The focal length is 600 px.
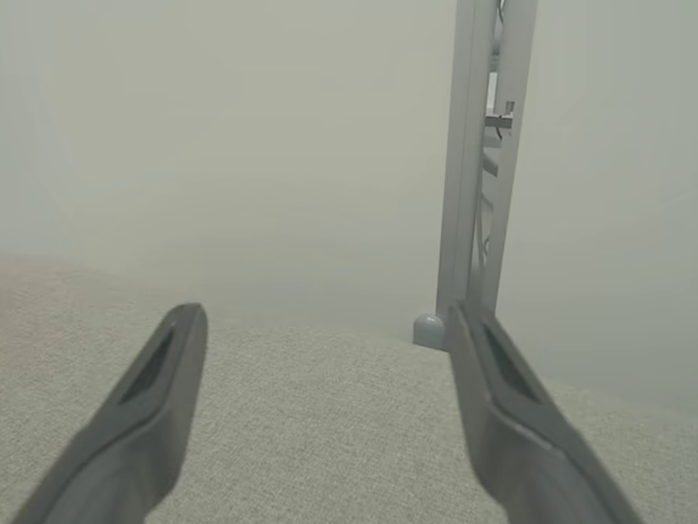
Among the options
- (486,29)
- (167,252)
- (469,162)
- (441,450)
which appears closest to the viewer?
(441,450)

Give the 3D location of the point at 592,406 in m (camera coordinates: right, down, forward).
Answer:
(0.158, 0.094, 0.400)

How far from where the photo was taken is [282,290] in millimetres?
843

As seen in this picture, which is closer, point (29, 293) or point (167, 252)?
point (29, 293)

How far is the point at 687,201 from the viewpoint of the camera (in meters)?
0.582

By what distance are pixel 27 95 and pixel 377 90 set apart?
606 millimetres

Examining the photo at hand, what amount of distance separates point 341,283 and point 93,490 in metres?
0.725

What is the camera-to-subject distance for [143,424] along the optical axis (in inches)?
3.06

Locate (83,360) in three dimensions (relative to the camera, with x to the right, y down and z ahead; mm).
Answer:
(-187, 69, 413)

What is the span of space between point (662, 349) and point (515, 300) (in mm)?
156

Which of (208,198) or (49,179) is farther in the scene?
(49,179)

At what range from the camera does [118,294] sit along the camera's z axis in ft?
1.751

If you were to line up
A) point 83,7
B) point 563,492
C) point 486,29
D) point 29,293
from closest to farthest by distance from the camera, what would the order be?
point 563,492 → point 29,293 → point 486,29 → point 83,7

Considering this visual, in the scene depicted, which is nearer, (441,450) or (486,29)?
(441,450)

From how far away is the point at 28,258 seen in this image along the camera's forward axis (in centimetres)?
62.6

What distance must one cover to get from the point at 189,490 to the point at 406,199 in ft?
1.543

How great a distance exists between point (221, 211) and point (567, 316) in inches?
18.45

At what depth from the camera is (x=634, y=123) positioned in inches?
22.77

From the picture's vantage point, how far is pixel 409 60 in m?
0.641

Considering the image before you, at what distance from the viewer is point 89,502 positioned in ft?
0.219

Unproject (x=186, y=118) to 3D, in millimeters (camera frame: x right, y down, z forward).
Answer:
(-220, -192, 803)

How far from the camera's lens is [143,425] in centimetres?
7.8
